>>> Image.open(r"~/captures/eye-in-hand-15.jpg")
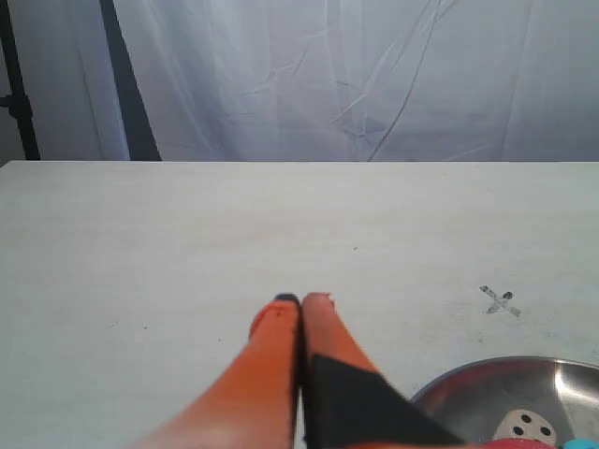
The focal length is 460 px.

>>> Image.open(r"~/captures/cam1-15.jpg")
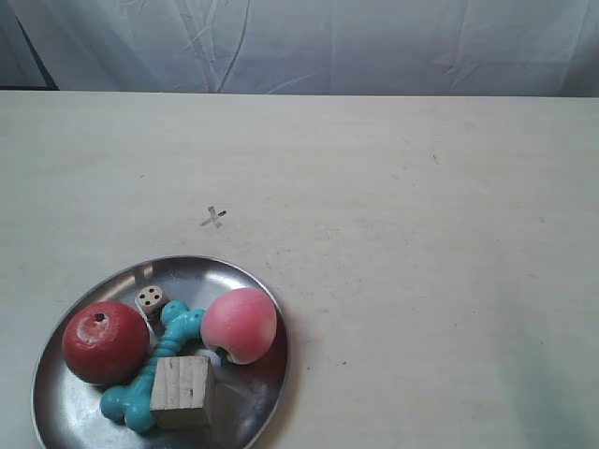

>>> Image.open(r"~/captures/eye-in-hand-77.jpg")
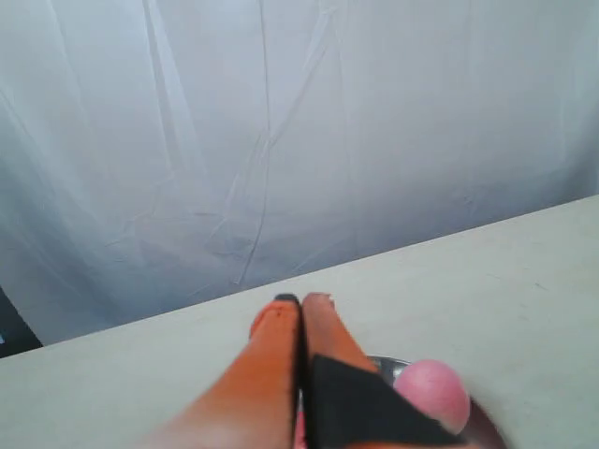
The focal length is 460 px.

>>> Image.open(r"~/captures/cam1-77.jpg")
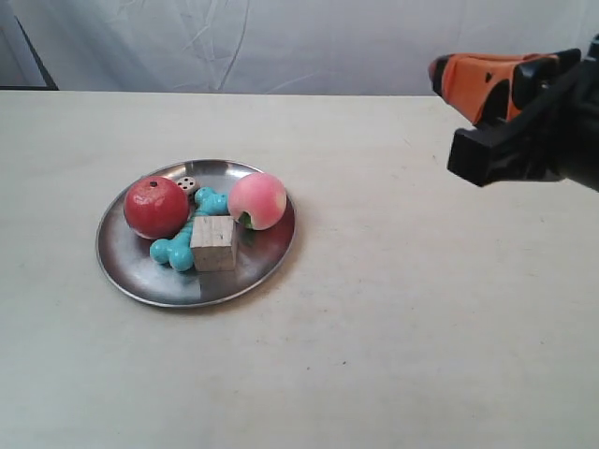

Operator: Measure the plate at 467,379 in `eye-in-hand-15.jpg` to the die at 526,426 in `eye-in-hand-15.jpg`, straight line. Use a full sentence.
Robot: Between the plate at 467,379 in `eye-in-hand-15.jpg` and the die at 526,426 in `eye-in-hand-15.jpg`, the distance is 6 cm.
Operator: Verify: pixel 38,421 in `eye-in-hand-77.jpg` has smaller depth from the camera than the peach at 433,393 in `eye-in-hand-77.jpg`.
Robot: nope
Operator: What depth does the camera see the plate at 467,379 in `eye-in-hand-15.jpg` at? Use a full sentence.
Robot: Along the camera's viewing axis, the plate at 467,379 in `eye-in-hand-15.jpg` is 33 cm out.
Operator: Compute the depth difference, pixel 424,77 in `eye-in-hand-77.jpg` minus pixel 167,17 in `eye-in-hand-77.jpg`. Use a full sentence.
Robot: The camera's distance to pixel 424,77 in `eye-in-hand-77.jpg` is greater than its distance to pixel 167,17 in `eye-in-hand-77.jpg` by 17 cm.
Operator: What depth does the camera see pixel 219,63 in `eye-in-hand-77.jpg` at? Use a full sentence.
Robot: The estimated depth of pixel 219,63 in `eye-in-hand-77.jpg` from the camera is 73 cm.
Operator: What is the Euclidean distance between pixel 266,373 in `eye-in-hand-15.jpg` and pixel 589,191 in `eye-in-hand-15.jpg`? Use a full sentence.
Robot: Going straight from pixel 266,373 in `eye-in-hand-15.jpg` to pixel 589,191 in `eye-in-hand-15.jpg` covers 68 cm.
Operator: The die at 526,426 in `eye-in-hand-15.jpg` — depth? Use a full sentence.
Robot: Along the camera's viewing axis, the die at 526,426 in `eye-in-hand-15.jpg` is 27 cm out.
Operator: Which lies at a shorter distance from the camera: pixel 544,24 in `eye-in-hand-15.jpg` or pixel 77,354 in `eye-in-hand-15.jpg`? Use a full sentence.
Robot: Pixel 544,24 in `eye-in-hand-15.jpg` and pixel 77,354 in `eye-in-hand-15.jpg` differ in depth, and the closer of them is pixel 77,354 in `eye-in-hand-15.jpg`.
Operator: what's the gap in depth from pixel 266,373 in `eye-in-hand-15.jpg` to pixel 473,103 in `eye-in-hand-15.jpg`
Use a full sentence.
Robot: The depth gap between pixel 266,373 in `eye-in-hand-15.jpg` and the farther pixel 473,103 in `eye-in-hand-15.jpg` is 73 cm.
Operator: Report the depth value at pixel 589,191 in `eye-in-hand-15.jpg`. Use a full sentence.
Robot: As far as I can tell, pixel 589,191 in `eye-in-hand-15.jpg` is 63 cm from the camera.
